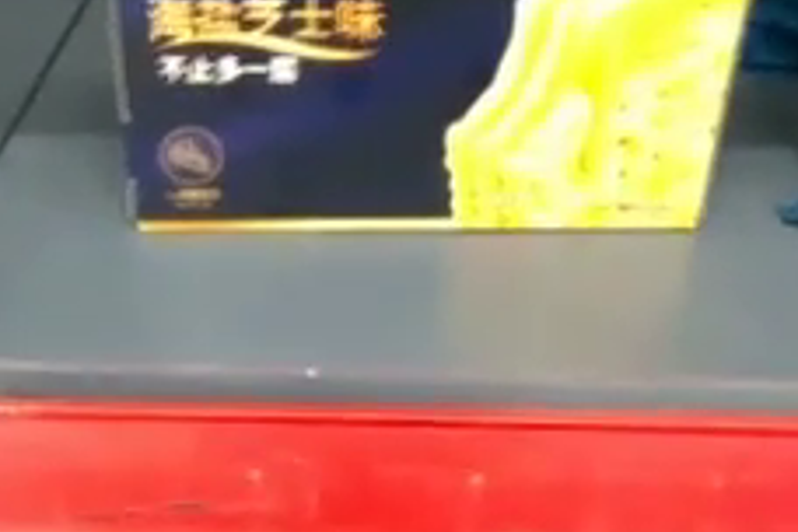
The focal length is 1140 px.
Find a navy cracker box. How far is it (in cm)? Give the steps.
Position in the image: (425, 15)
Opposite edges: (110, 15), (743, 15)
Span in pixels = 743 - 110 = 633 px
Actual span ~ 16.5 cm
Depth = focal length * actual span / span in pixels = 1140 * 16.5 / 633 = 29.7 cm
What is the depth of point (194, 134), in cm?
30.9
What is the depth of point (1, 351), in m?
0.280
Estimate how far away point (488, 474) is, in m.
0.267
